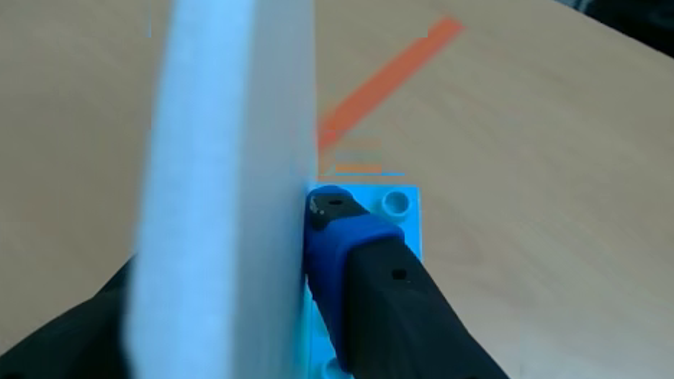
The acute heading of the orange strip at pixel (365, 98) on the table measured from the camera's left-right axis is 52 degrees.
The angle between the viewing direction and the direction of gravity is 38 degrees.
